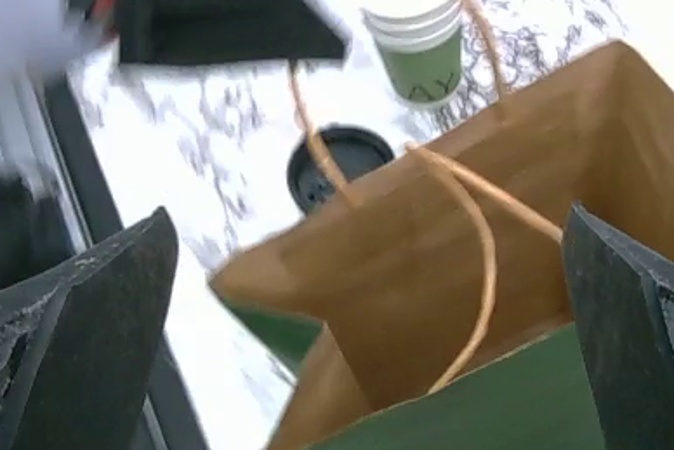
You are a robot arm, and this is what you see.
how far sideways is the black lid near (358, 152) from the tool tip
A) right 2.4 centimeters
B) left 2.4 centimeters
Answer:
B)
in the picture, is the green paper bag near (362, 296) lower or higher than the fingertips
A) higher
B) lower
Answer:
B)
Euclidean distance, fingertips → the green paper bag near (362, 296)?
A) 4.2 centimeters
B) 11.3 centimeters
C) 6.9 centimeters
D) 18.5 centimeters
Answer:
D)
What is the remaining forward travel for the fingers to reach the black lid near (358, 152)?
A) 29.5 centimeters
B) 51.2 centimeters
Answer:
A)
